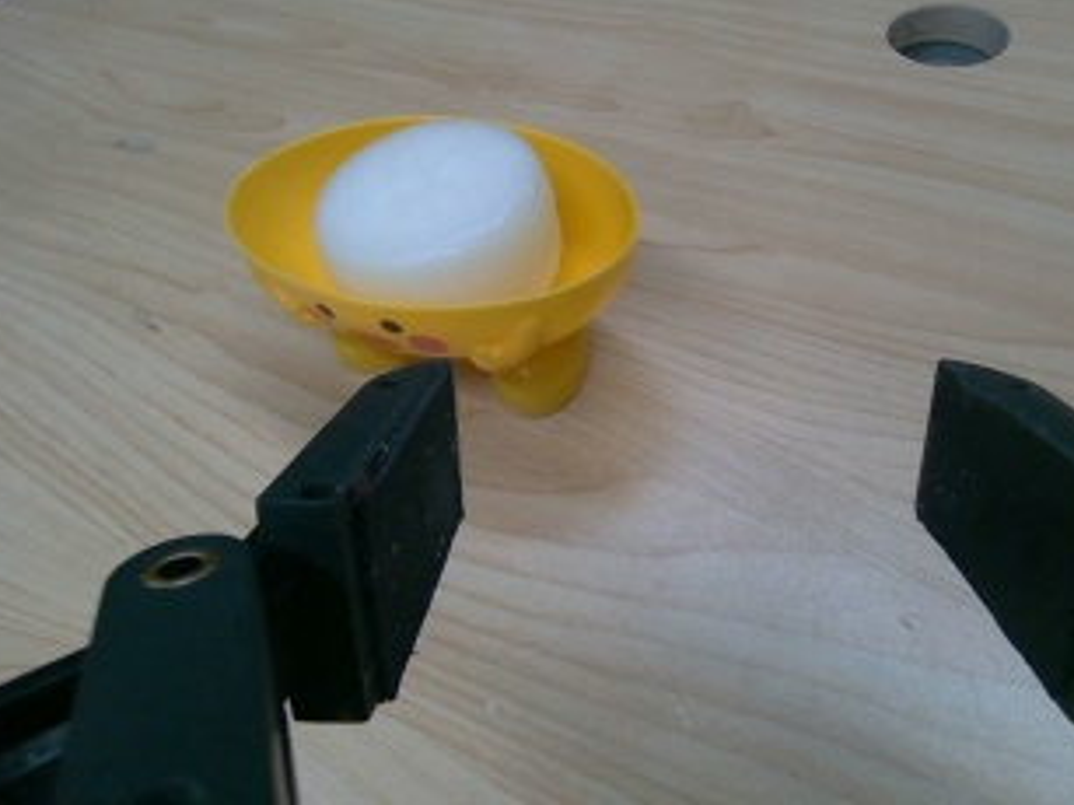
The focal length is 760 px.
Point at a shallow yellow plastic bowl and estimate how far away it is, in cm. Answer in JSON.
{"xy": [519, 337], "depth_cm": 19.4}
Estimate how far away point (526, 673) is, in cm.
18.7
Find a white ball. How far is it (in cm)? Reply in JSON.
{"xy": [435, 211], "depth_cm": 19.4}
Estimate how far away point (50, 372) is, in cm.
27.0
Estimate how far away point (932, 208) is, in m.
0.266
